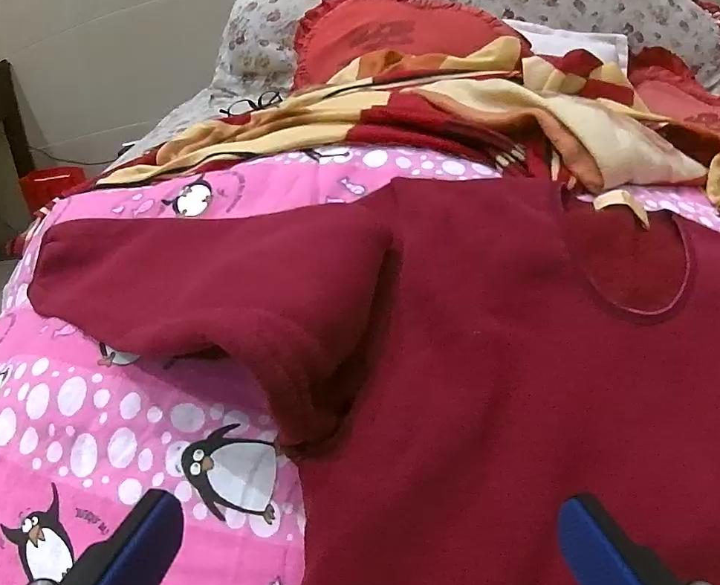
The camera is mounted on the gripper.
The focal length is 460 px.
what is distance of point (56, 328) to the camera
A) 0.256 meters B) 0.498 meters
A) 0.256 meters
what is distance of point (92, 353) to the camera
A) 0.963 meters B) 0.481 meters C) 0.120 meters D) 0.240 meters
D) 0.240 meters
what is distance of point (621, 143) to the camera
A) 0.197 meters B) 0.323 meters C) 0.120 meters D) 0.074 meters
B) 0.323 meters
